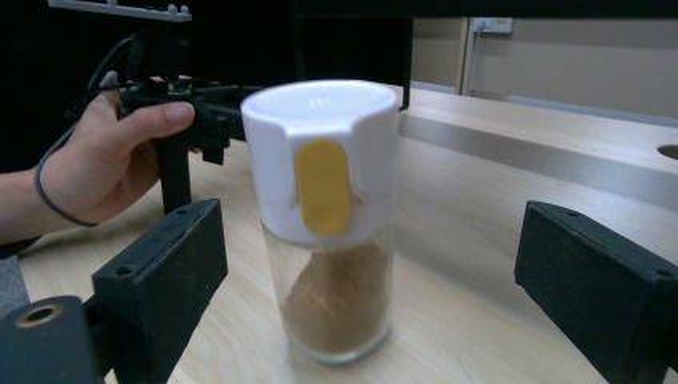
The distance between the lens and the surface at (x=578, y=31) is 111.5 centimetres.
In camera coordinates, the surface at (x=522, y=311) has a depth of 21.4 centimetres.
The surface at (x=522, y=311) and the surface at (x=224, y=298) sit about 19.2 centimetres from each other.
